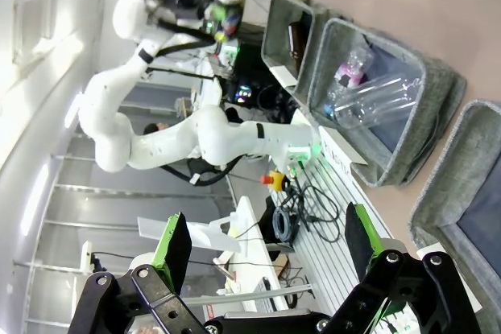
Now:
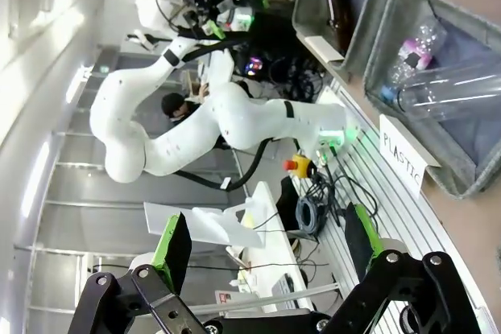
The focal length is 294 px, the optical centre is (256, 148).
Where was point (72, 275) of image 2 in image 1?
[69, 292]
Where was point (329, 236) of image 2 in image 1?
[302, 241]
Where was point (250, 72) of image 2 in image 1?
[239, 100]
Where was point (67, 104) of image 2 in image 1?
[65, 128]
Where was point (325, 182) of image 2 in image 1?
[297, 193]
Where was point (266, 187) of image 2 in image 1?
[247, 201]
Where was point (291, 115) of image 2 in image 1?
[262, 134]
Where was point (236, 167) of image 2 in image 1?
[228, 191]
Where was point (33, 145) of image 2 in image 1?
[33, 166]
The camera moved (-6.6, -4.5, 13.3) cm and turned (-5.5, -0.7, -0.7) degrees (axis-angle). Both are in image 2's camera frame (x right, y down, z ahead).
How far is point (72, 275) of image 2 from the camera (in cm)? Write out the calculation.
Same point in image 1: (69, 292)
Lens distortion: too large to triangulate
Estimated depth ≈ 217.9 cm
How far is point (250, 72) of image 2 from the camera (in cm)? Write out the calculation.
Same point in image 1: (239, 100)
Lens distortion: small
With the camera's turn undone = (239, 100) rotated by (5.5, 0.7, 0.7) degrees = (243, 70)
Parallax in x = 243 - 250 = -7 px, too small to triangulate
Estimated depth ≈ 257.7 cm
